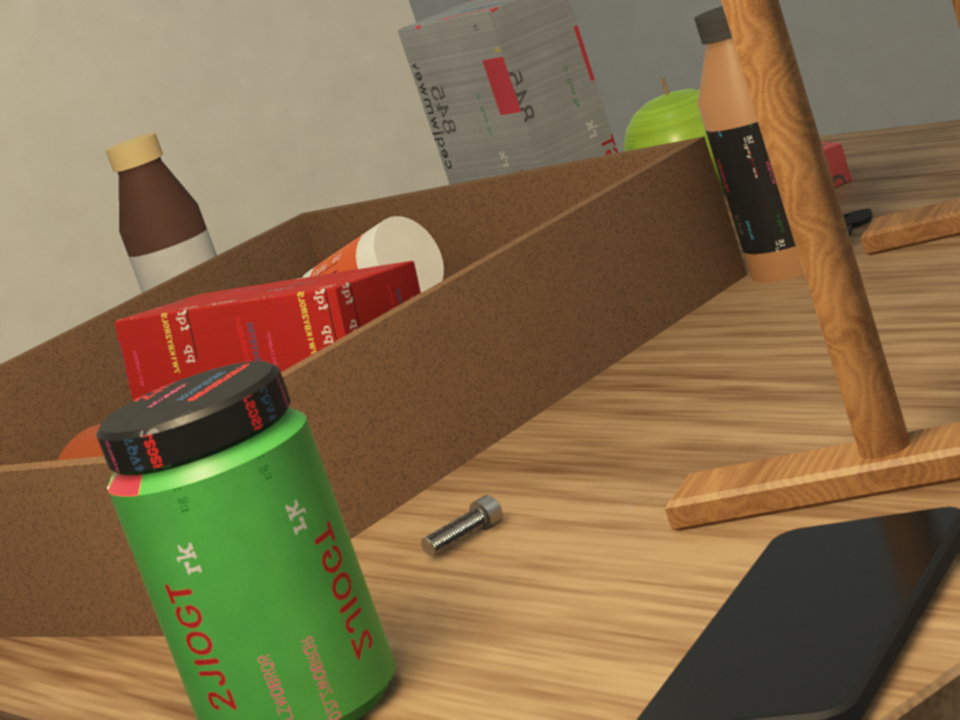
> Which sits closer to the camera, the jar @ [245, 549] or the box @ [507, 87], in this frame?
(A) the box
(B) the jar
B
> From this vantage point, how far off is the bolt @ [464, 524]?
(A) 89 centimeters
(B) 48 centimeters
A
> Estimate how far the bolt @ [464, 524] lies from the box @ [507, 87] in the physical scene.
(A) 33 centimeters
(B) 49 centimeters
B
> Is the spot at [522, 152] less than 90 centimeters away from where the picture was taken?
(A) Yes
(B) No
B
